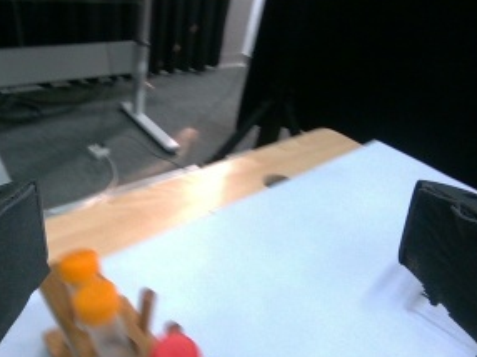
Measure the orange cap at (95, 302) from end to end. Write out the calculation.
True size ≈ 1.9 cm
Edges: (76, 309), (117, 295)
Size in pixels = √((117 - 76)² + (309 - 295)²) = 43 px
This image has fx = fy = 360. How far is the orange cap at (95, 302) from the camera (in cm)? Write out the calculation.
Distance from the camera = focal length · true size / size in pixels = 360 · 1.9 / 43 = 15.9 cm
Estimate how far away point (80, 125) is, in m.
1.78
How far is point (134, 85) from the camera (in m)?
1.81
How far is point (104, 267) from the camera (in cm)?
33.5
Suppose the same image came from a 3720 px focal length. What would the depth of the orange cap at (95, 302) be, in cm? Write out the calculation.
Distance from the camera = focal length · true size / size in pixels = 3720 · 1.9 / 43 = 164.4 cm
